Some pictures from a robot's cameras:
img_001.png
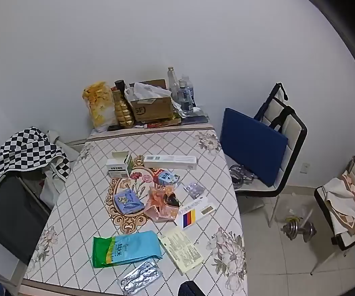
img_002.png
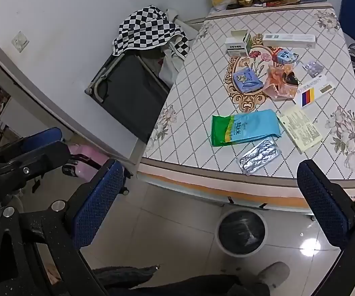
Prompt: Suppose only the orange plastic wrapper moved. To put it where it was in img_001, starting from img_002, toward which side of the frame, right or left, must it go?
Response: left

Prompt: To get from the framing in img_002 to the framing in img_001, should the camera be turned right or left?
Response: right

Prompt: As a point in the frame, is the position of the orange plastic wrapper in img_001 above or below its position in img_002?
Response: below

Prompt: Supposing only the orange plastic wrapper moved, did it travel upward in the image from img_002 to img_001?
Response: no

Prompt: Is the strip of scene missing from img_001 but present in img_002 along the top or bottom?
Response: bottom

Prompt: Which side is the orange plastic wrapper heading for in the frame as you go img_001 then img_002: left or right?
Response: right

